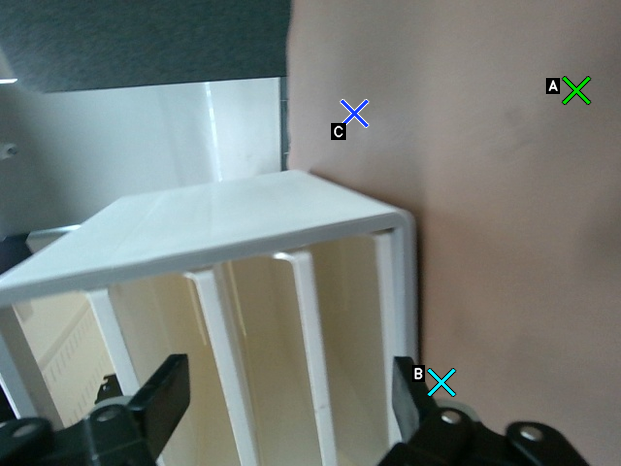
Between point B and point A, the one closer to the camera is point A.
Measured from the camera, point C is 376 mm away.
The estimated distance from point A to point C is 246 mm.
